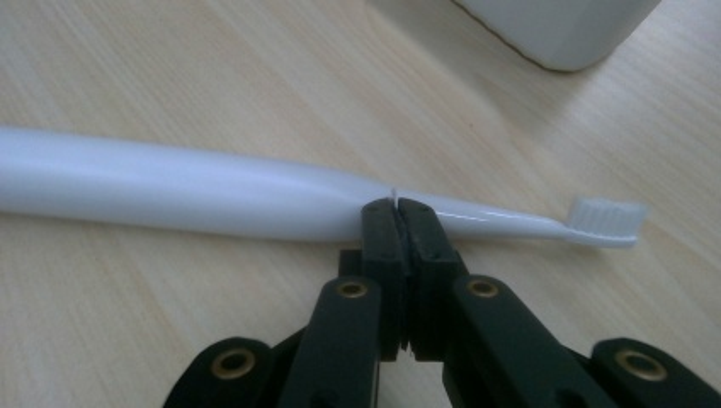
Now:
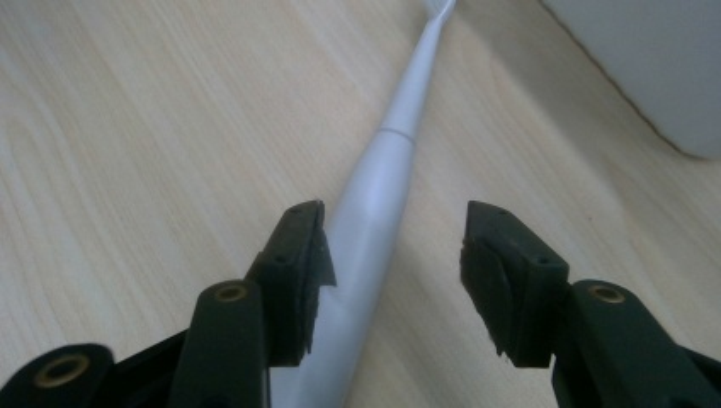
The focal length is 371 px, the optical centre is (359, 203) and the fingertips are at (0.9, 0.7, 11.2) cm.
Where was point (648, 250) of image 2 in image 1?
[531, 149]
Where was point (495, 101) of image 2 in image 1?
[371, 35]
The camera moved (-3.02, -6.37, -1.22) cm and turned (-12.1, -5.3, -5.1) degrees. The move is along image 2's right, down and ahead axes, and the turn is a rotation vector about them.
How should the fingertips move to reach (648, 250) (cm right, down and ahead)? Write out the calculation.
Match in image 1: (531, 149)
Lens distortion: small
With the camera's turn undone = (531, 149) rotated by (12.1, 5.3, 5.1) degrees = (594, 79)
Disparity in y = 79 − 250 = -171 px
Pixels from centre = 79 − 203 = -124 px
Depth = (focal length × move down − pixels from centre × move ahead) / disparity = (371 × (-6.37) − (-124) × (-1.22)) / (-171) = (-2363.27 − 151.28) / (-171) = -2514.55 / (-171) = 14.7 cm
Right of the camera ≈ 11.6 cm
Down from the camera ≈ 1.9 cm
From the fingertips = (right, down, depth) − fingertips = (11.6, 1.9, 14.7) − (0.9, 0.7, 11.2) = (10.7, 1.2, 3.5) cm
Would the fingertips close on that exact spot? no
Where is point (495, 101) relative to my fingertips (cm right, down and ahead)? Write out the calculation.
Match in image 1: (371, 35)
Lens distortion: small
With the camera's turn undone = (371, 35) rotated by (12.1, 5.3, 5.1) degrees = (430, -70)
Disparity in y = -70 − 101 = -171 px
Pixels from centre = -70 − 203 = -273 px
Depth = (focal length × move down − pixels from centre × move ahead) / disparity = (371 × (-6.37) − (-273) × (-1.22)) / (-171) = (-2363.27 − 333.06) / (-171) = -2696.33 / (-171) = 15.8 cm
Right of the camera = (x − centre x) × depth / focal length = (495 − 359) × 15.8 / 371 = 5.8 cm
Down from the camera = (y − centre y) × depth / focal length = (101 − 203) × 15.8 / 371 = -4.3 cm
From the fingertips = (right, down, depth) − fingertips = (5.8, -4.3, 15.8) − (0.9, 0.7, 11.2) = (4.9, -5.0, 4.6) cm
Would the fingertips close on that exact spot? no
